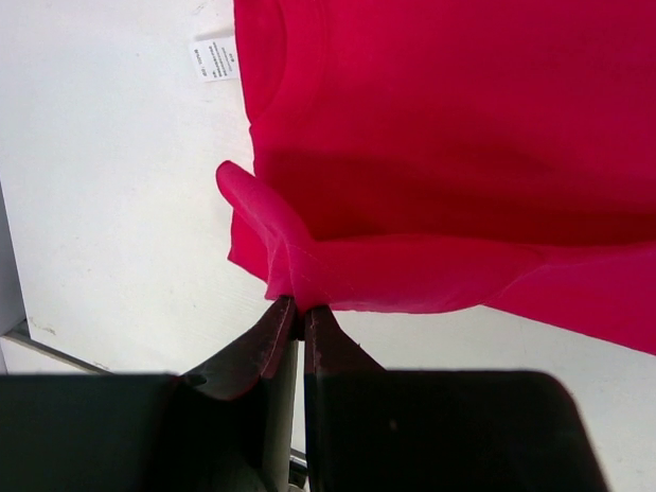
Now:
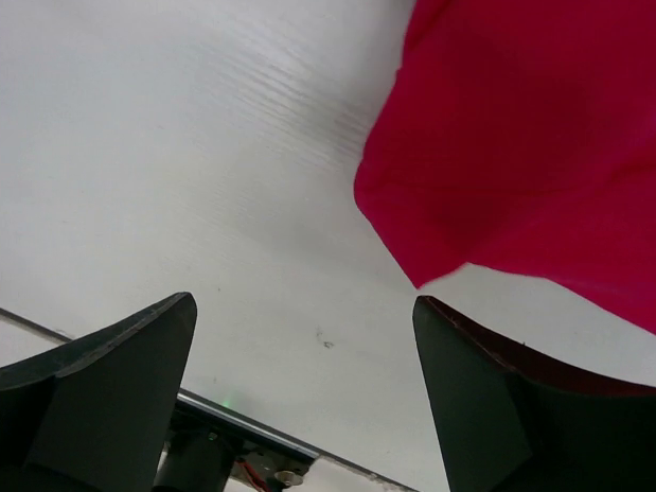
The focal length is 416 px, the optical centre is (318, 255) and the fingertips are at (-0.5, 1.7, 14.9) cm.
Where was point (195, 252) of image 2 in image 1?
[172, 277]
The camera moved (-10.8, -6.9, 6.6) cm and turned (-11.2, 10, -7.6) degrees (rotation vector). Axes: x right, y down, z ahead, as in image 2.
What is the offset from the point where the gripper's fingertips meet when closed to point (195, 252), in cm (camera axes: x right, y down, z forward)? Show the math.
Match in image 1: (172, 277)
Lens distortion: small
Corrected for the turn = (172, 277) rotated by (11.2, -10, 7.6) degrees = (85, 167)
Shift in x = 85 - 195 = -110 px
Pixels from centre = 85 - 318 = -233 px
Depth = (focal length * move right - pixels from centre * move ahead) / shift = (416 * (-10.8) - (-233) * 6.6) / (-110) = (-4492.8 - (-1537.8)) / (-110) = -2955 / (-110) = 26.9 cm
Right of the camera = (x - centre x) * depth / focal length = (195 - 318) * 26.9 / 416 = -8.0 cm
Down from the camera = (y - centre y) * depth / focal length = (252 - 255) * 26.9 / 416 = -0.2 cm
From the fingertips = (right, down, depth) - fingertips = (-8.0, -0.2, 26.9) - (-0.5, 1.7, 14.9) = (-7.5, -1.9, 12.0) cm
If I closed now, would that point be between the fingertips? no
